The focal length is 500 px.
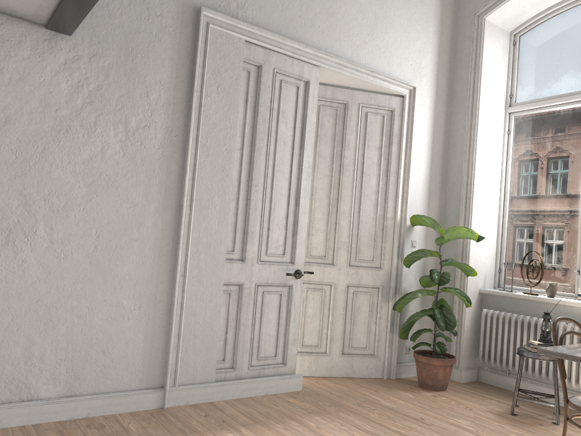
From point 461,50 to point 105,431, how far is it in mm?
4907

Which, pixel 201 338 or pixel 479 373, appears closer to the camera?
pixel 201 338

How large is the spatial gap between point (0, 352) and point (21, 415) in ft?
1.34

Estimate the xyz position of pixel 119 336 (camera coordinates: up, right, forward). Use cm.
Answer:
(-78, -117, 343)

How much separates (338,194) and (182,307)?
197 cm

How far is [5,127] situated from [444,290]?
3.82 meters

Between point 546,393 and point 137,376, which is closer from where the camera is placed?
point 137,376

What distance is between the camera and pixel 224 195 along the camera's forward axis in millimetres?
3885

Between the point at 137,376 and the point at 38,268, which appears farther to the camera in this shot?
the point at 137,376

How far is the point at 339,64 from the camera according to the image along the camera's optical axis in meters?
4.53

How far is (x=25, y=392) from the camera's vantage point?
310 centimetres

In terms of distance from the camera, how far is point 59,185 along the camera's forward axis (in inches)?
126

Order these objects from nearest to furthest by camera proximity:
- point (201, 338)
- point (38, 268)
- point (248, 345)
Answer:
point (38, 268), point (201, 338), point (248, 345)

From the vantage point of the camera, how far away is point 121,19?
3414 mm

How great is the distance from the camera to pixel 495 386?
4985mm

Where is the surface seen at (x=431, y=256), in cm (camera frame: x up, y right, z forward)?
(-33, 136, 486)

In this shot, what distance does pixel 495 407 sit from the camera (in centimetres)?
427

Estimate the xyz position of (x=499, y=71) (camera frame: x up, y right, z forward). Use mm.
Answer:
(1606, 2232, 5372)

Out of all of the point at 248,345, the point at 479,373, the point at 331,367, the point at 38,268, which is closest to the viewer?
the point at 38,268

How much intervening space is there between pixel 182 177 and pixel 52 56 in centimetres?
113

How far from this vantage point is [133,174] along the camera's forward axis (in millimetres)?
3471

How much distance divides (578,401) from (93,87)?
3599mm

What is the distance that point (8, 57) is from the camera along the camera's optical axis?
3.03m
